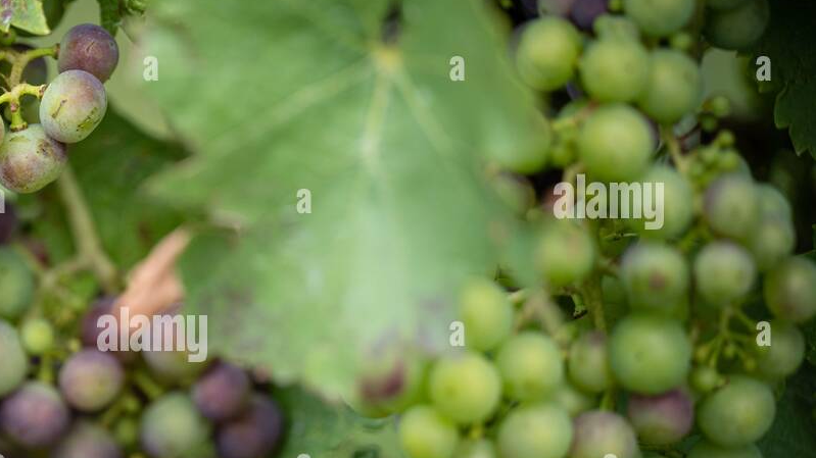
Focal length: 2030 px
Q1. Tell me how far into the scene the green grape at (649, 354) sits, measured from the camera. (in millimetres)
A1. Roughly 293 millimetres

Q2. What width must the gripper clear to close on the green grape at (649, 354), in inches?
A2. Roughly 0.5 inches

